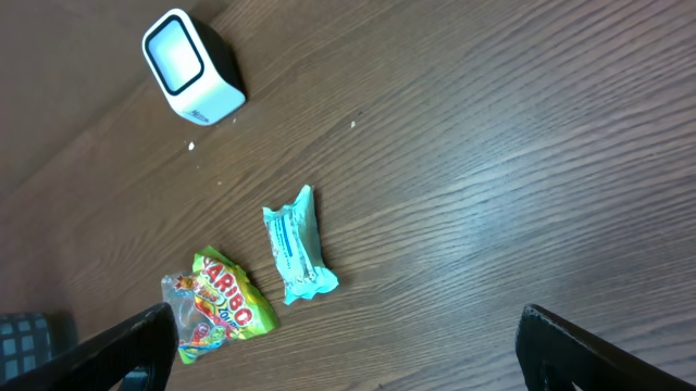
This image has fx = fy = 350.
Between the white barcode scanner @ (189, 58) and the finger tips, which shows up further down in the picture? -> the finger tips
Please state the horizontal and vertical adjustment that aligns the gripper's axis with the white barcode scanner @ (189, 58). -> 0.198 meters to the left and 0.044 meters up
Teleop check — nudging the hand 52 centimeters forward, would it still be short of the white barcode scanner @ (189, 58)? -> no
